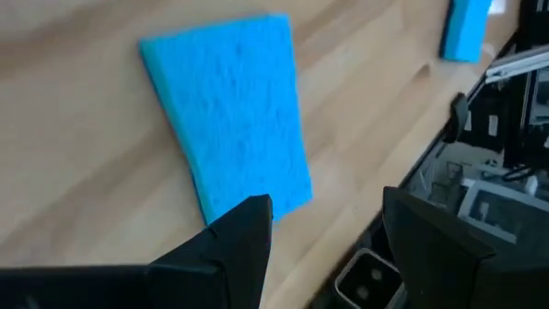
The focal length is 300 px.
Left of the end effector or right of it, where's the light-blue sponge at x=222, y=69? left
